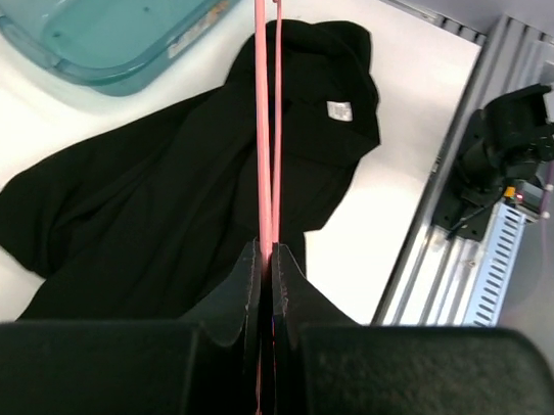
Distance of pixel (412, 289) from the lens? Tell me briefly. The depth is 492 millimetres.
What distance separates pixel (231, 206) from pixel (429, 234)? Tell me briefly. Straight line: 261 millimetres.
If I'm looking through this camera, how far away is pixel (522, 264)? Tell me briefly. 520 millimetres from the camera.
